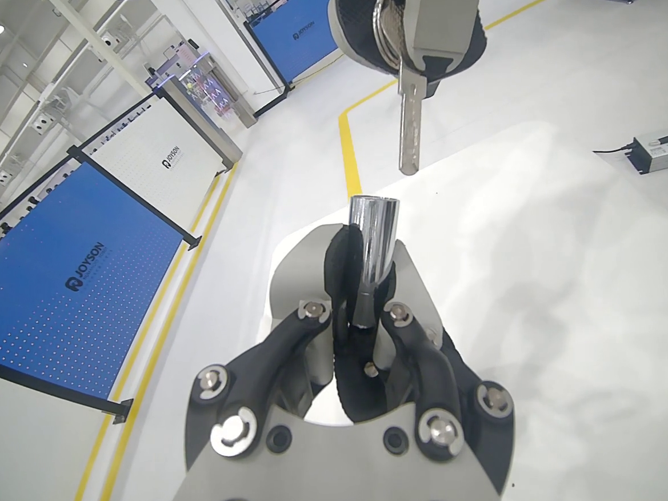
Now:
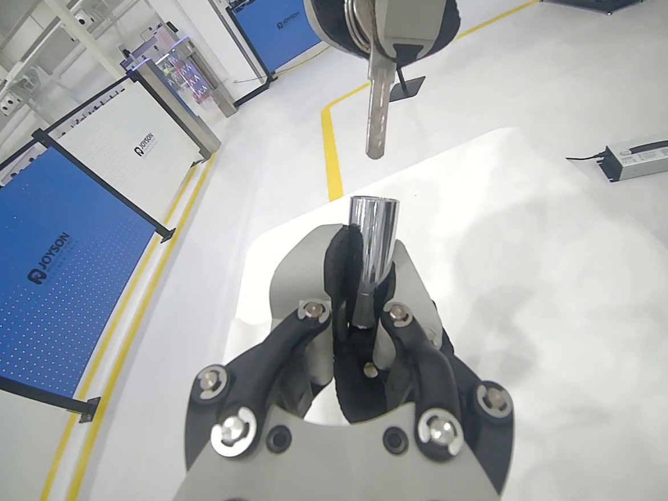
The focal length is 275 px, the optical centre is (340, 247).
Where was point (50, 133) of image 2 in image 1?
[83, 149]
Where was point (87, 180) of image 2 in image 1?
[119, 193]
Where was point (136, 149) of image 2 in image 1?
[164, 162]
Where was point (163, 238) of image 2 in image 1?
[190, 246]
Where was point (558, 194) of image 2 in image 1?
[582, 186]
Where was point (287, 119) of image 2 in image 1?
[305, 127]
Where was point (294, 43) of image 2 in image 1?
[310, 52]
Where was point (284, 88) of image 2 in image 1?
[301, 97]
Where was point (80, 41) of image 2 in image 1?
[107, 62]
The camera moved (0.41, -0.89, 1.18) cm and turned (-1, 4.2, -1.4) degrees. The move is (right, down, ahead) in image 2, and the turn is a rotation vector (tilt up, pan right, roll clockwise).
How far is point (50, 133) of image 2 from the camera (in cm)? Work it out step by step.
Same point in image 1: (83, 149)
Lens distortion: too large to triangulate
Depth ≈ 184.3 cm
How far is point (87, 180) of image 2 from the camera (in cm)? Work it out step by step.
Same point in image 1: (119, 193)
Lens distortion: too large to triangulate
Depth ≈ 201.0 cm
